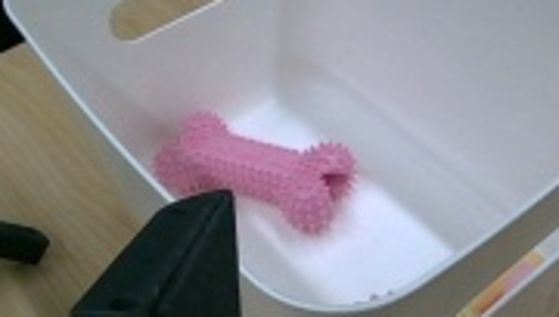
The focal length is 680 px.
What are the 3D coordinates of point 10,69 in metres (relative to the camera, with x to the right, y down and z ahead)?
(-0.200, -0.065, 0.552)

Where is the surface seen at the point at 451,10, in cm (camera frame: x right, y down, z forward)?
(8.7, -7.4, 33.7)

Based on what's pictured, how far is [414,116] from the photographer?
0.409 metres

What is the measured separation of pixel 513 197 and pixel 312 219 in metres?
0.111

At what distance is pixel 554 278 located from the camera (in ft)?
0.865

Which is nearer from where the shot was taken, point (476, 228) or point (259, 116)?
point (476, 228)

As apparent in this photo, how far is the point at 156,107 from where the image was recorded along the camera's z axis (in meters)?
0.426

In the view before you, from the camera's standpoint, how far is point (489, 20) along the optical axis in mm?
316

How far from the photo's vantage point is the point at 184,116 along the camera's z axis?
1.444ft

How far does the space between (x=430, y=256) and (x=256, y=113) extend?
0.163 m

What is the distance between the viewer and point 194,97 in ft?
1.438

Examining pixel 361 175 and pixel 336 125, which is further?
pixel 336 125

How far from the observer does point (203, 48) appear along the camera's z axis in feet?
1.390

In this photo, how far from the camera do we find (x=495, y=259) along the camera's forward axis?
20.3 centimetres

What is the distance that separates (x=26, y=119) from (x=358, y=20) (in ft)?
0.822

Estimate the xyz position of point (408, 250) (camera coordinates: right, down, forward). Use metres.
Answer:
(0.072, 0.051, 0.367)

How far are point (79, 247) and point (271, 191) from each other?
0.123m

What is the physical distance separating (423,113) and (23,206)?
0.256m

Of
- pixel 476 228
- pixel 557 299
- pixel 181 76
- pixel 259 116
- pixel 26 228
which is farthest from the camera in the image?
pixel 259 116

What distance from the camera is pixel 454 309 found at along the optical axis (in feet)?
0.686

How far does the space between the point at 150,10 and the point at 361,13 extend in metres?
0.236

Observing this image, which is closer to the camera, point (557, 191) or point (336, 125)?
point (557, 191)

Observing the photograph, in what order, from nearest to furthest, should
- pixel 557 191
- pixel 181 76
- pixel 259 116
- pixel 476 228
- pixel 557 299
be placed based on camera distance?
pixel 557 191 → pixel 557 299 → pixel 476 228 → pixel 181 76 → pixel 259 116
